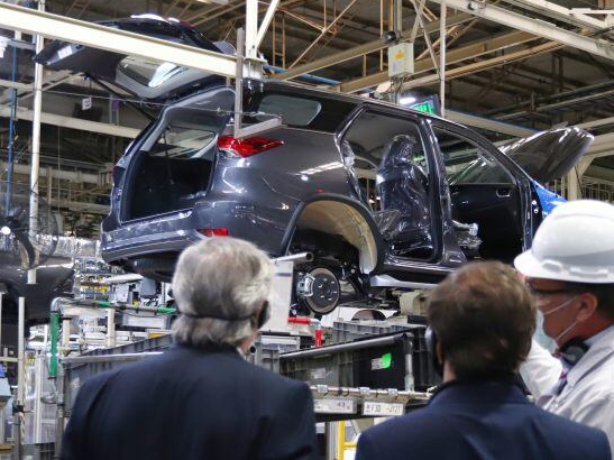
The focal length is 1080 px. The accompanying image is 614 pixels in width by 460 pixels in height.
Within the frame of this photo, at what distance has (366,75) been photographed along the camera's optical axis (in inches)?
618

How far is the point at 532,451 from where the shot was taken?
1.85 metres

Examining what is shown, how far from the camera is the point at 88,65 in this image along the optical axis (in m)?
6.64

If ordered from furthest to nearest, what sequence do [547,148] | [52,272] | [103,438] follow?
[52,272]
[547,148]
[103,438]

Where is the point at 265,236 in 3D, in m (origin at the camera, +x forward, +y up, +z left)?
(6.40, -0.04, 0.25)

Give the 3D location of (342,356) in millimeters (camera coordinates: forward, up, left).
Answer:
(5122, -599, -171)

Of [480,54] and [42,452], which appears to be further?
[480,54]

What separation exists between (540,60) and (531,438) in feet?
48.6

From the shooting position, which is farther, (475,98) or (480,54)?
(475,98)

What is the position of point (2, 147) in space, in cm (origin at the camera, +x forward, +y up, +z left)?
(1785, 135, 498)

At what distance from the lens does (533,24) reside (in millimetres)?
11314

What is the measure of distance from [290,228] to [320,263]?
645 millimetres

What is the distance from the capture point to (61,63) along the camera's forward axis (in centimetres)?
660

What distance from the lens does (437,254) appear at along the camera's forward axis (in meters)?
7.39

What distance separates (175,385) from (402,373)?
110 inches

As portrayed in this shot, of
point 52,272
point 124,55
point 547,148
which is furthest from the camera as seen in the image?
point 52,272

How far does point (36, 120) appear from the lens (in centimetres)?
985

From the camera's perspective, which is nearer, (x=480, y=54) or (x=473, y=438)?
(x=473, y=438)

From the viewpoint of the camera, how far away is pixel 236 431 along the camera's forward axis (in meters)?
2.08

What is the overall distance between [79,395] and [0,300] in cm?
984

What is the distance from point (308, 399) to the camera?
2.16 meters

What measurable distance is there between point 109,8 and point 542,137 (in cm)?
749

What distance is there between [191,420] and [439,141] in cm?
588
